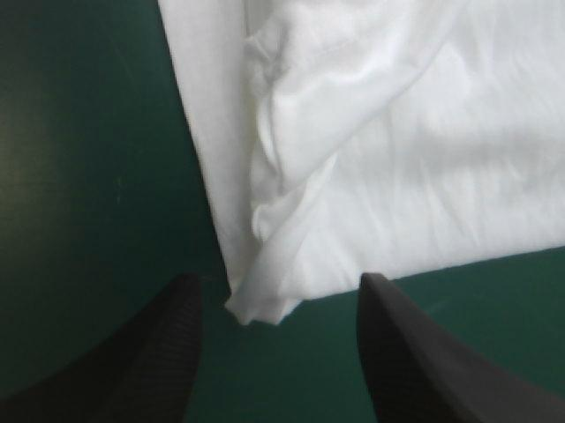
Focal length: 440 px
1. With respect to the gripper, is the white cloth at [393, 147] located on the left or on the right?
That's right.
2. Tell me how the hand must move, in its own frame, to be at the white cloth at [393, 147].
The gripper should go 4.4cm to the right, 2.6cm up and 6.6cm forward.
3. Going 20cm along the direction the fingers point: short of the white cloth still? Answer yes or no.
No
